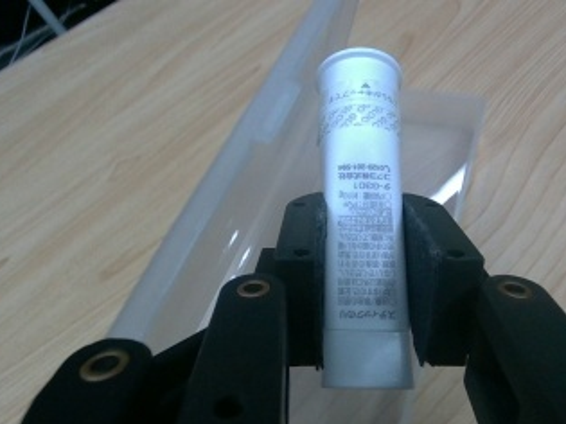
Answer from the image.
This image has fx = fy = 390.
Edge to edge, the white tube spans 0.019 metres.
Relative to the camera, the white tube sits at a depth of 0.098 metres.
